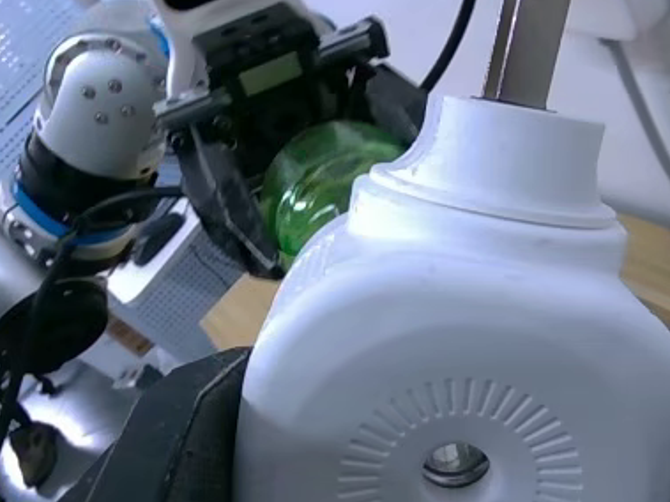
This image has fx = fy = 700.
the white rounded plastic heater located at <465, 467> vs the spot at pixel <407, 119> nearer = The white rounded plastic heater located at <465, 467>
estimated depth of the spot at pixel <30, 232> = 34 cm
point-to-point distance the spot at pixel <30, 232>–the white rounded plastic heater located at <465, 467> = 31 cm
est. distance the spot at pixel <407, 119> to the spot at pixel <582, 235> = 14 cm
